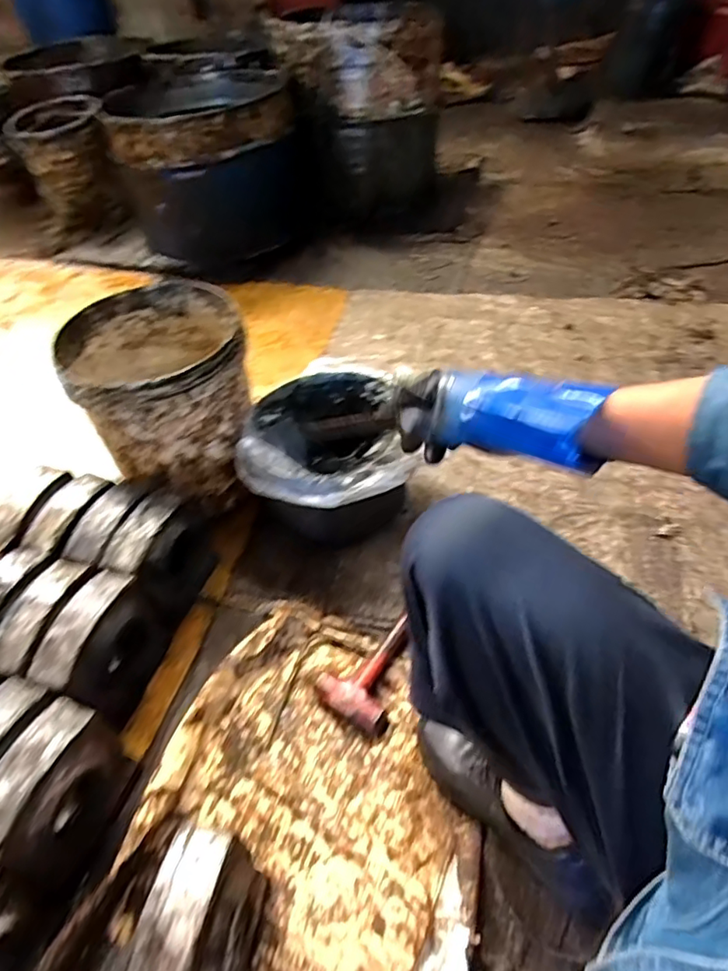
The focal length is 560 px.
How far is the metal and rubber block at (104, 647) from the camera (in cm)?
79.4
